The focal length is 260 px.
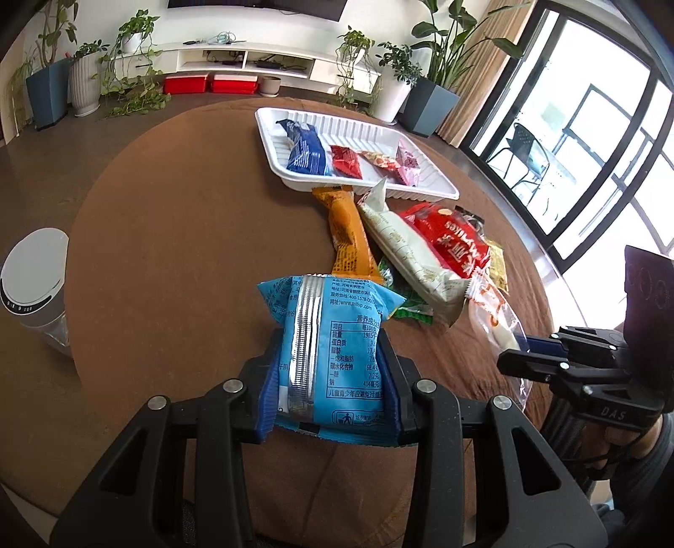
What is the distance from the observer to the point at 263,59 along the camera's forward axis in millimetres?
1472

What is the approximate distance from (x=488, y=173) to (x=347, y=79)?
1.652 meters

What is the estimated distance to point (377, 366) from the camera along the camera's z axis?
102mm

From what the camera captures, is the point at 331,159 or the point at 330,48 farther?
the point at 330,48

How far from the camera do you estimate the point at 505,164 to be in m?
2.060

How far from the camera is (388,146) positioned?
44.3 centimetres

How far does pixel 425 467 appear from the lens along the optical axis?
1.97 inches

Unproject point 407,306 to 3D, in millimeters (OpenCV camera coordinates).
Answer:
(67, 31, 215)

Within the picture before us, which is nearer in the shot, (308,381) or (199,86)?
(308,381)

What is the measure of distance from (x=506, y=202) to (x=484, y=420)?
102.19 inches

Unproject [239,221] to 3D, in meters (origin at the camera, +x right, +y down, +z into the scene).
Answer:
(-0.082, -0.045, 0.226)

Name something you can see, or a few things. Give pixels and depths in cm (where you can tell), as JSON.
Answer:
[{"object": "white bag", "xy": [404, 249], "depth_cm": 21.5}, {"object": "orange packet", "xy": [349, 228], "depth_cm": 22.7}, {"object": "round brown table", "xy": [177, 253], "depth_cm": 18.6}, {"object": "dark blue packet", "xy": [305, 150], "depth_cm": 27.8}, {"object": "green packet", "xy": [407, 307]}, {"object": "white tray", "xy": [269, 139]}]

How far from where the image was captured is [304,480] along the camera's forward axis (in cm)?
12.0

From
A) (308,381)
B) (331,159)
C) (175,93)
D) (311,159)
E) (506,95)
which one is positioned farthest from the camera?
(506,95)

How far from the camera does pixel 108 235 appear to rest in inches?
6.66

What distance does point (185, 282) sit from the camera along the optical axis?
0.175 metres

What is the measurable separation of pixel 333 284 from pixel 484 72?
281.7cm

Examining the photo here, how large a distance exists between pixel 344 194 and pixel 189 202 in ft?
0.502
